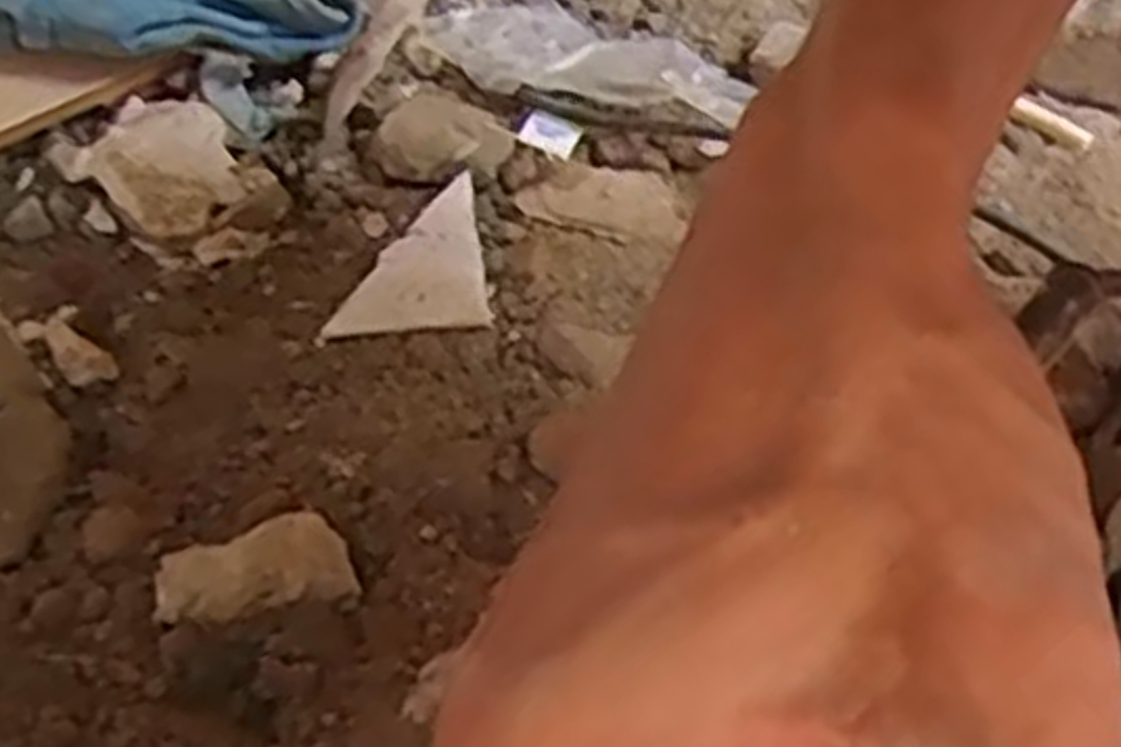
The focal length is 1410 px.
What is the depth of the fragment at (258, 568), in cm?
40.6
